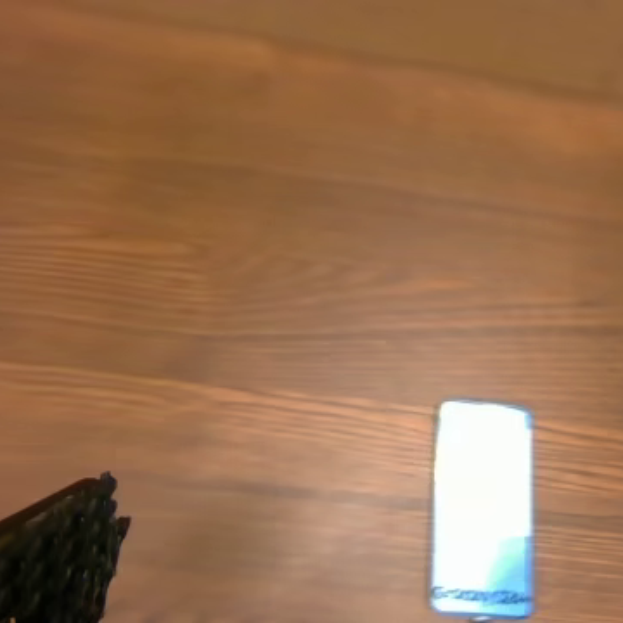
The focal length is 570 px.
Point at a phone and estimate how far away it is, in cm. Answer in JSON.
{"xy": [483, 430], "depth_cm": 46.5}
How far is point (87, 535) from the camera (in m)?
0.084
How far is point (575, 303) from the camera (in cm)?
52.6
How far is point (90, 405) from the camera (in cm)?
42.8
